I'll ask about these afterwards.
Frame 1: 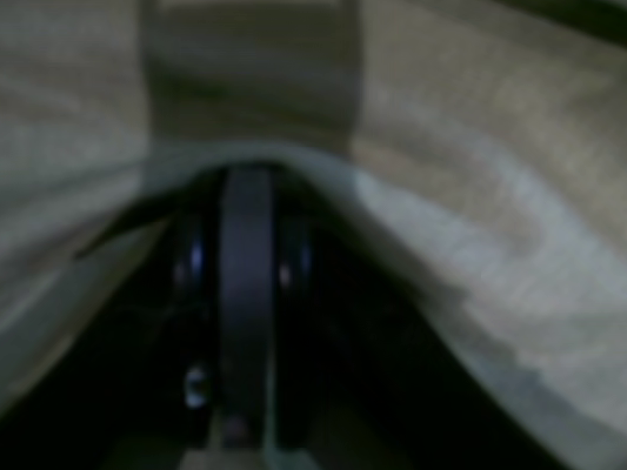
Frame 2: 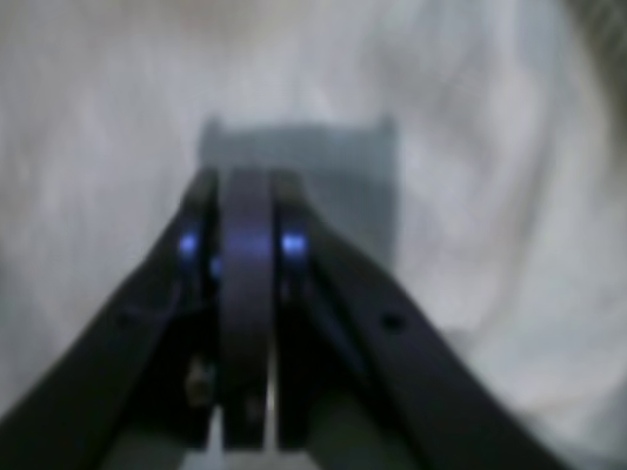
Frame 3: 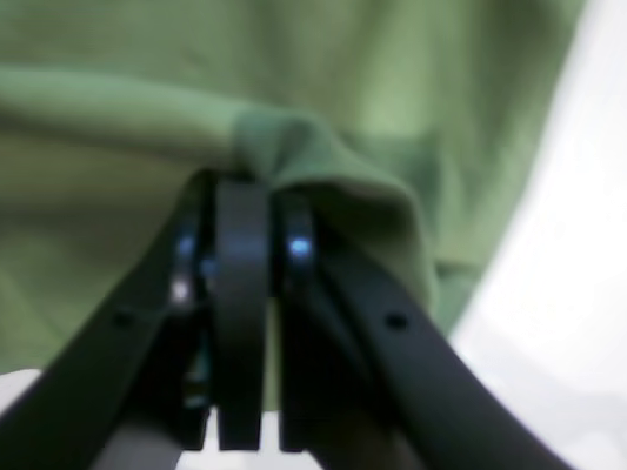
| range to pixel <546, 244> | 189 mm |
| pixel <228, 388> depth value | 91 mm |
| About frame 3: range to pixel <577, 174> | 182 mm |
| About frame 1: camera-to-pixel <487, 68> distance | 108 mm |
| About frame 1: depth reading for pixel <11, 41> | 105 mm |
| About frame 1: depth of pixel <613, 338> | 114 mm |
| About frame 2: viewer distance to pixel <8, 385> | 140 mm |
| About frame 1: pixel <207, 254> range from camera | 94 mm |
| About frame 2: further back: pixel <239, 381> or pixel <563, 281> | pixel <563, 281> |
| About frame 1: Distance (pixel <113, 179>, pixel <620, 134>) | 83 mm |
